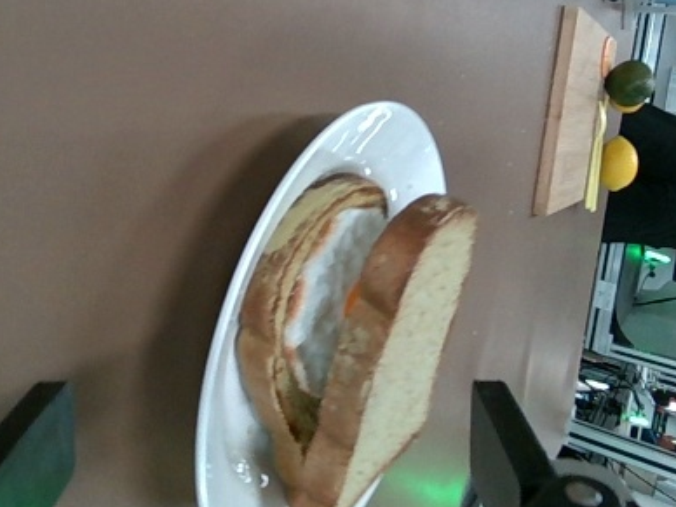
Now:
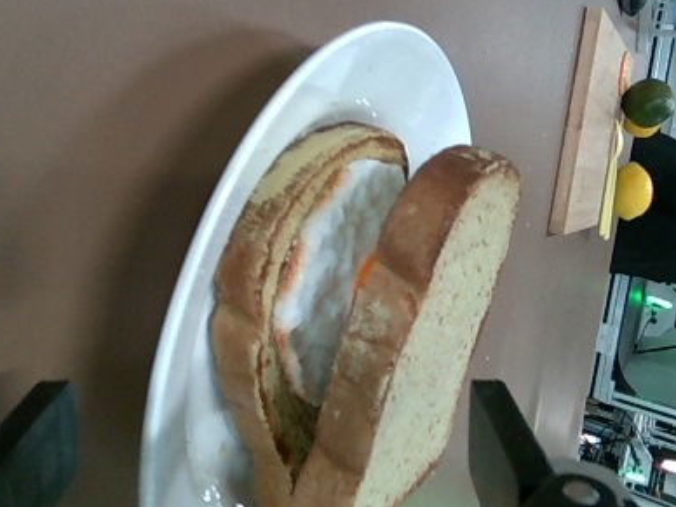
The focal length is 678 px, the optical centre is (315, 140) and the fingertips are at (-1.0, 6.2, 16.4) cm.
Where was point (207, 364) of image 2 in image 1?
[235, 371]
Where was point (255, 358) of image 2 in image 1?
[271, 367]
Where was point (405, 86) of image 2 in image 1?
[384, 141]
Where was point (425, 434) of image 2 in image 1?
[406, 414]
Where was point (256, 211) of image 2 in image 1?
[268, 260]
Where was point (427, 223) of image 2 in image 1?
[394, 270]
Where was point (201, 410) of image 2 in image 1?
[232, 405]
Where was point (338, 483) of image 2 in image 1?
[336, 457]
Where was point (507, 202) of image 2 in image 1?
[465, 234]
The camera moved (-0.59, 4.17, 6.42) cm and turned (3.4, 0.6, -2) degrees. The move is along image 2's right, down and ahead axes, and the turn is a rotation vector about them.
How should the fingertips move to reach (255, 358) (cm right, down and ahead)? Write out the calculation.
Same point in image 1: (271, 367)
Lens distortion: small
With the camera's turn undone = (271, 367) rotated by (-3.4, -0.6, 2) degrees = (254, 411)
Parallax in y = 411 − 358 = 53 px
Pixels from centre = 411 − 140 = 271 px
Depth = (focal length × move down − pixels from centre × move ahead) / parallax = (678 × 4.17 − 271 × 6.42) / 53 = (2827.26 − 1739.82) / 53 = 1087.44 / 53 = 20.5 cm
Right of the camera = (x − centre x) × depth / focal length = (255 − 315) × 20.5 / 678 = -1.8 cm
Down from the camera = (y − centre y) × depth / focal length = (358 − 140) × 20.5 / 678 = 6.6 cm
From the fingertips = (right, down, depth) − fingertips = (-1.8, 6.6, 20.5) − (-1.0, 6.2, 16.4) = (-0.8, 0.4, 4.1) cm
Between the fingers? no
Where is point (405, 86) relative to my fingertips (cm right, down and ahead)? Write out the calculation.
Same point in image 1: (384, 141)
Lens distortion: small
With the camera's turn undone = (384, 141) rotated by (-3.4, -0.6, 2) degrees = (376, 184)
Parallax in y = 184 − 86 = 98 px
Pixels from centre = 184 − 140 = 44 px
Depth = (focal length × move down − pixels from centre × move ahead) / parallax = (678 × 4.17 − 44 × 6.42) / 98 = (2827.26 − 282.48) / 98 = 2544.78 / 98 = 26.0 cm
Right of the camera = (x − centre x) × depth / focal length = (405 − 315) × 26.0 / 678 = 3.5 cm
Down from the camera = (y − centre y) × depth / focal length = (86 − 140) × 26.0 / 678 = -2.1 cm
From the fingertips = (right, down, depth) − fingertips = (3.5, -2.1, 26.0) − (-1.0, 6.2, 16.4) = (4.5, -8.3, 9.6) cm
Between the fingers? no
